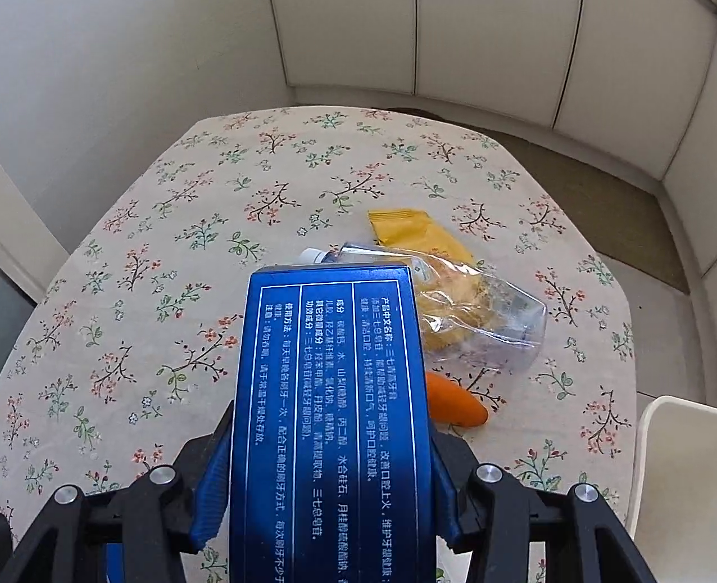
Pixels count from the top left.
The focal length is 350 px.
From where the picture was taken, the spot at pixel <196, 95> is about 0.619m away.
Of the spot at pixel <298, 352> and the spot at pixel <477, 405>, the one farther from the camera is the spot at pixel <477, 405>.
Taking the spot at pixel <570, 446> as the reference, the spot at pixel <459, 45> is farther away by 0.507m.
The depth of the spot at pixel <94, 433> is 0.205m.
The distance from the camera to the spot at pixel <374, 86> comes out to 0.894m.
